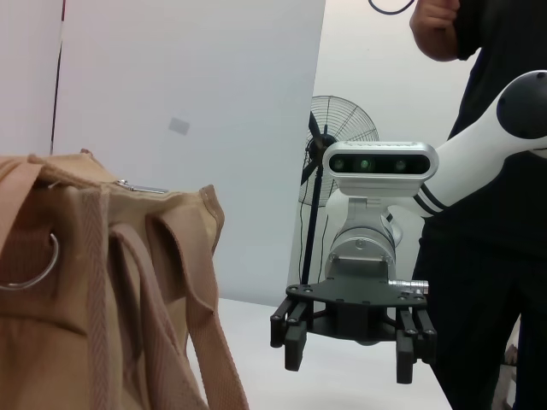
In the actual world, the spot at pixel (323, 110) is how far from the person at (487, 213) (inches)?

That's roughly 64.3 inches.

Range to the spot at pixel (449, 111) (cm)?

Roughly 239.5 centimetres from the viewpoint.

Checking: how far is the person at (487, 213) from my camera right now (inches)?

36.6 inches from the camera.

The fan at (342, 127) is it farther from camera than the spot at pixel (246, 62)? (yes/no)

yes

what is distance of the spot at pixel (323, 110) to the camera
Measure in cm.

248.7 centimetres from the camera.

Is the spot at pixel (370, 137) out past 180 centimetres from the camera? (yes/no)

yes

